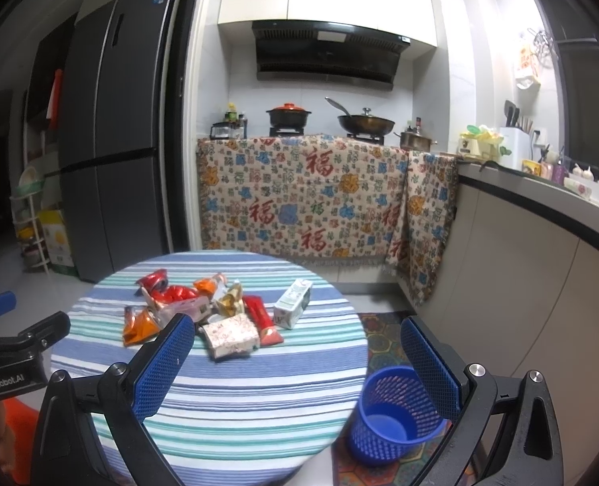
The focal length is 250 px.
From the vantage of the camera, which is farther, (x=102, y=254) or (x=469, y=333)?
(x=102, y=254)

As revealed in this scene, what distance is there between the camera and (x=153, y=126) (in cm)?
93.0

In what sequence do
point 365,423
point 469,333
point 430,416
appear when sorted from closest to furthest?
point 365,423
point 430,416
point 469,333

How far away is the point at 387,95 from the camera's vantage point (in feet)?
4.762

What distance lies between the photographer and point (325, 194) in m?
1.108

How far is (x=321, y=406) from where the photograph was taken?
0.302 m

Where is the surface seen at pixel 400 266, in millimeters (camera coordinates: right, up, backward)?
(525, -118, -1199)

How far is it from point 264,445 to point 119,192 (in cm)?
133.0

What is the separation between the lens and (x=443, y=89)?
3.394ft

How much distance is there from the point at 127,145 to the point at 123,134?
0.225 ft

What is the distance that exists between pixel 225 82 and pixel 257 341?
160.0 cm

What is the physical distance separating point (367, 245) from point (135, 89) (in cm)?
144.6

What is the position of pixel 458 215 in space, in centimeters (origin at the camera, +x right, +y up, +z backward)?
(59.3, 10.6, -77.7)

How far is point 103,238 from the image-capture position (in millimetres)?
1147

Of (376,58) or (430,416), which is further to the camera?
(376,58)

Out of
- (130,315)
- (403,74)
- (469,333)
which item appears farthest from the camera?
(403,74)

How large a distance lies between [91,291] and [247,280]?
0.439 meters

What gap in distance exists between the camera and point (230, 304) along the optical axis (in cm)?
45.6

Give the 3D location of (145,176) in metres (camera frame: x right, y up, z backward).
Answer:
(-0.755, 0.330, -1.013)

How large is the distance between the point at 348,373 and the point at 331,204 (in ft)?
2.828

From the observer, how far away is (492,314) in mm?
560

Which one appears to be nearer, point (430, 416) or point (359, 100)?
point (430, 416)

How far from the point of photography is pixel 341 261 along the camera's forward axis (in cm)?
126.9
